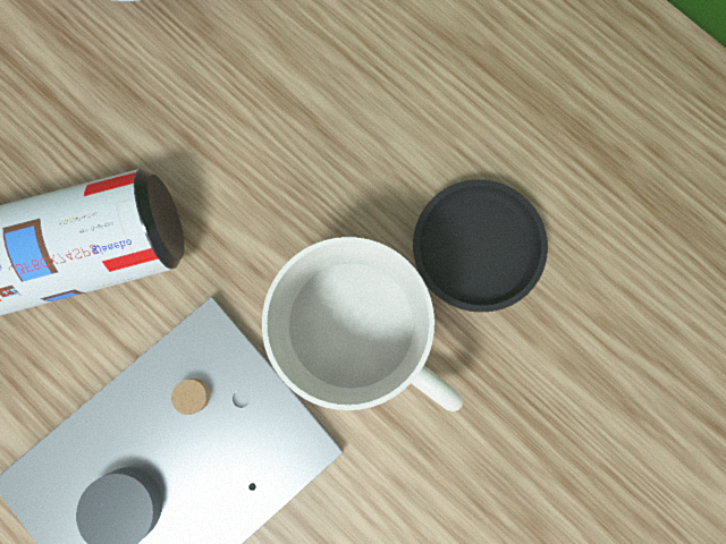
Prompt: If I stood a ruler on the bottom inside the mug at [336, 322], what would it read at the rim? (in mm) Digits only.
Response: 61

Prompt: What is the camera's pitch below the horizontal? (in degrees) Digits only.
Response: 83

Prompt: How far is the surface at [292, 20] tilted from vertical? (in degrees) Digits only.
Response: 90

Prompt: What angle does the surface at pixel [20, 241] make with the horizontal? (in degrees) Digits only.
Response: 4

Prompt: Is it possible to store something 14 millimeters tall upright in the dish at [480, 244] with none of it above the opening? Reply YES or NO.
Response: NO

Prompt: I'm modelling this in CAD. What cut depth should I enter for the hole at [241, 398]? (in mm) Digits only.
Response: 3

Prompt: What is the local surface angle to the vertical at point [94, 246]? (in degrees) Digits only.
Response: 63

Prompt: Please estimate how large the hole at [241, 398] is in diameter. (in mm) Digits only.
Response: 9

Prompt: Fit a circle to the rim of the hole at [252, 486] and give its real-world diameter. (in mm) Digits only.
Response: 5

